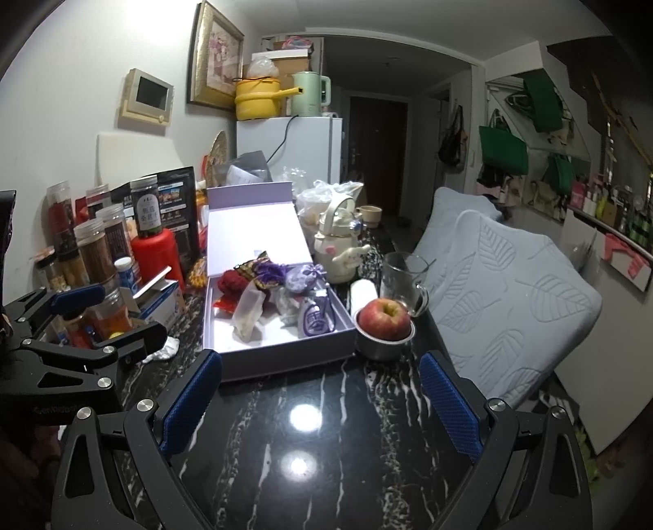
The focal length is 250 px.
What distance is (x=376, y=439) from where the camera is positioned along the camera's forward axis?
25.6 centimetres

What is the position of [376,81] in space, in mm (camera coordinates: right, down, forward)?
(711, -2565, 2485)

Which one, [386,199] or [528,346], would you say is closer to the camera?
[528,346]

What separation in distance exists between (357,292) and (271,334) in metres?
0.195

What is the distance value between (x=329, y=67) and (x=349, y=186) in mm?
2588

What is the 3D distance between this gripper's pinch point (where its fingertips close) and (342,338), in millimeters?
237

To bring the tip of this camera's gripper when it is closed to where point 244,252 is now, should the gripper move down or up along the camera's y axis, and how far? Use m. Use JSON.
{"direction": "up", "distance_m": 0.091}

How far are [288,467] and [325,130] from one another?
1.207m

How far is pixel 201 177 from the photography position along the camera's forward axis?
93.0cm

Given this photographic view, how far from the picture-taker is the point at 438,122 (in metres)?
2.498

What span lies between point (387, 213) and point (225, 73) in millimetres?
3465

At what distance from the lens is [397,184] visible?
369.3 centimetres

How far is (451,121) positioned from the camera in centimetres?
182.1

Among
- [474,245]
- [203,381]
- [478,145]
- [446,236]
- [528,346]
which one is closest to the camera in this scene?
[203,381]

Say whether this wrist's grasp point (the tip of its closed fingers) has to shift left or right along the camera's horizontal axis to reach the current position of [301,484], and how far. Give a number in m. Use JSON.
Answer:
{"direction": "left", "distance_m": 0.022}

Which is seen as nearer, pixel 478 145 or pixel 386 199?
pixel 478 145

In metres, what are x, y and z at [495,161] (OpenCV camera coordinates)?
(1.287, -0.865, 1.387)

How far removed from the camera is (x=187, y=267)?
556mm

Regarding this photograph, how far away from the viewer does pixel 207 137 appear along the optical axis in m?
0.906

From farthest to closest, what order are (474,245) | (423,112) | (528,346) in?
(423,112)
(474,245)
(528,346)

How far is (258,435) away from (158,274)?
0.325 m

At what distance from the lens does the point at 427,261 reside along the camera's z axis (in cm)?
94.5

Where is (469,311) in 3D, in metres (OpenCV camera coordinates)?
(0.331, 0.074, 0.490)

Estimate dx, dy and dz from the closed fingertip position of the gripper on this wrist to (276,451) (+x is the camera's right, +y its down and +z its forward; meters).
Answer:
(-0.054, 0.165, 0.109)

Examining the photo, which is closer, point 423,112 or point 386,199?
point 423,112

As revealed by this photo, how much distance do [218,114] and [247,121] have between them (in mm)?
152

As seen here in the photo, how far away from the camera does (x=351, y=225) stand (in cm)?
51.3
